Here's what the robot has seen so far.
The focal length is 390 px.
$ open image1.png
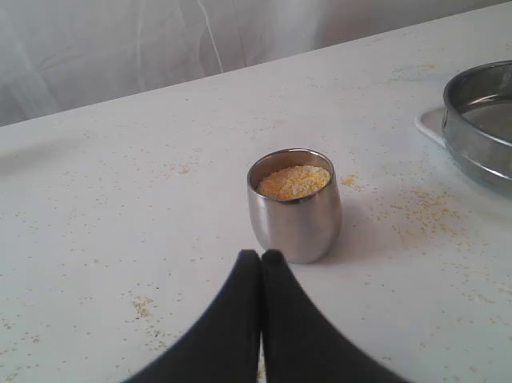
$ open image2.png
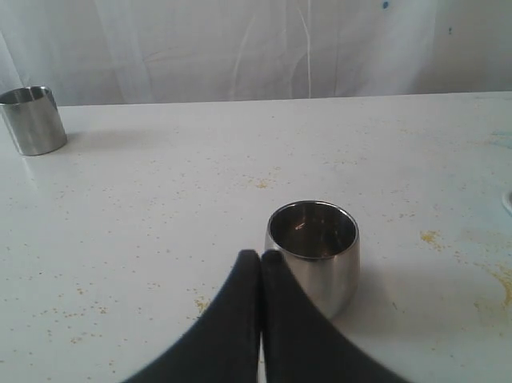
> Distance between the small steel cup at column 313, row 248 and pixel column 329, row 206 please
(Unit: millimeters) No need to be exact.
approximately 45 millimeters
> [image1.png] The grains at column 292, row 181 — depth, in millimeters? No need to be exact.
approximately 304 millimeters
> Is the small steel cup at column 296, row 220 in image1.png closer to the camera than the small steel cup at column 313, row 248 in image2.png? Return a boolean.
true
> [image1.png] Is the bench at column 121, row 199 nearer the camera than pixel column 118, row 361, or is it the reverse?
pixel column 118, row 361
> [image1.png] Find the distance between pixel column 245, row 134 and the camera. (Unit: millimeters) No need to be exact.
approximately 510 millimeters
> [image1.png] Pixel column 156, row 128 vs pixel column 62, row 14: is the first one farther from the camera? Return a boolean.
false
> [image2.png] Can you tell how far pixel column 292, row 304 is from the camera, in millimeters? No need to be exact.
approximately 85 millimeters
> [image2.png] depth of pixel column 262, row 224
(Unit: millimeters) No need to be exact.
approximately 409 millimeters
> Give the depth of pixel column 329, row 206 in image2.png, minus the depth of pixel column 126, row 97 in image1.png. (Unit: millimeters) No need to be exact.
-381 millimeters
